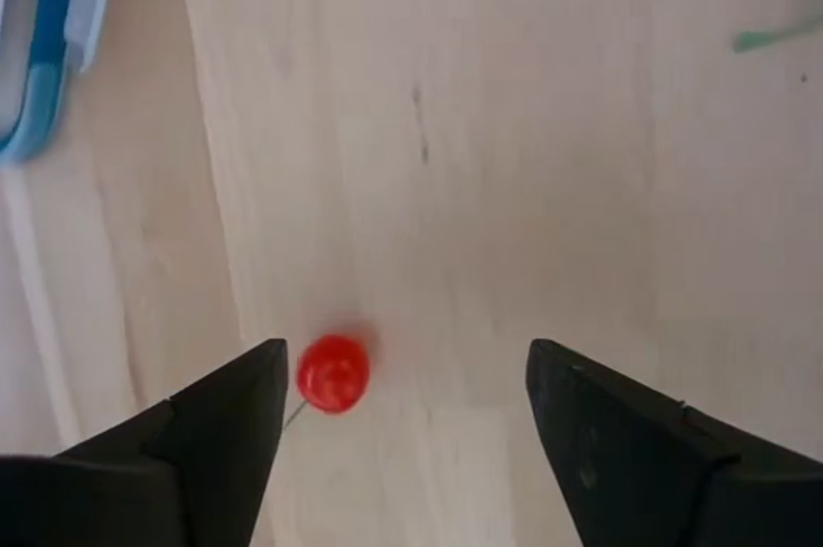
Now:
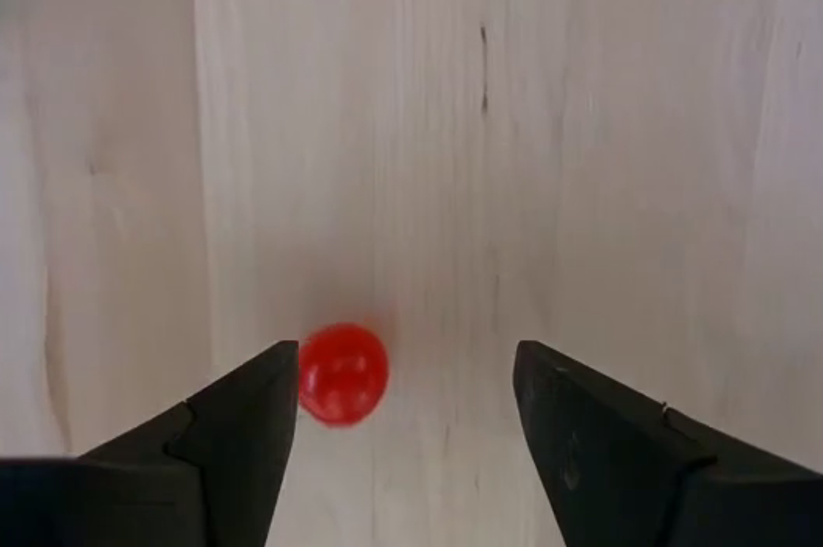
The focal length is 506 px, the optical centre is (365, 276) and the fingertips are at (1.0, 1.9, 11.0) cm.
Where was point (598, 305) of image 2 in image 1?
[536, 305]
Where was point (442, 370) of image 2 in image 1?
[417, 366]
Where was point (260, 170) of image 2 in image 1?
[265, 223]
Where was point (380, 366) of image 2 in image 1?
[361, 366]
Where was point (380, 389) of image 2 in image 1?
[361, 383]
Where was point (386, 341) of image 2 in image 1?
[370, 345]
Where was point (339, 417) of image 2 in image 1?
[334, 405]
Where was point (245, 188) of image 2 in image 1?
[255, 238]
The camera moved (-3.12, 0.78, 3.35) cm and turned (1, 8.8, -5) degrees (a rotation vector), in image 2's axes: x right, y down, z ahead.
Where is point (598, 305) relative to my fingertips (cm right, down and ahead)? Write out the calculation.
In image 1: (536, 305)
Lens distortion: small
Without the rotation = (536, 305) rotated by (-1, -8.8, 5) degrees = (450, 324)
Shift in x = 450 − 598 = -148 px
Pixels from centre = 450 − 365 = 85 px
Depth = (focal length × move right − pixels from centre × move ahead) / shift = (506 × (-3.12) − 85 × 3.35) / (-148) = (-1578.72 − 284.75) / (-148) = -1863.47 / (-148) = 12.6 cm
Right of the camera = (x − centre x) × depth / focal length = (598 − 365) × 12.6 / 506 = 5.8 cm
Down from the camera = (y − centre y) × depth / focal length = (305 − 276) × 12.6 / 506 = 0.7 cm
Offset = (right, down, depth) − fingertips = (5.8, 0.7, 12.6) − (1.0, 1.9, 11.0) = (4.8, -1.2, 1.6) cm
Would closing now pinch that exact spot? no
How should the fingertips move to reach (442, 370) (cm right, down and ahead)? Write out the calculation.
In image 1: (417, 366)
Lens distortion: small
Without the rotation = (417, 366) rotated by (-1, -8.8, 5) degrees = (331, 376)
Shift in x = 331 − 442 = -111 px
Pixels from centre = 331 − 365 = -34 px
Depth = (focal length × move right − pixels from centre × move ahead) / shift = (506 × (-3.12) − (-34) × 3.35) / (-111) = (-1578.72 − (-113.9)) / (-111) = -1464.82 / (-111) = 13.2 cm
Right of the camera = (x − centre x) × depth / focal length = (442 − 365) × 13.2 / 506 = 2.0 cm
Down from the camera = (y − centre y) × depth / focal length = (370 − 276) × 13.2 / 506 = 2.5 cm
Offset = (right, down, depth) − fingertips = (2.0, 2.5, 13.2) − (1.0, 1.9, 11.0) = (1.0, 0.6, 2.2) cm
Would closing now pinch that exact spot? no
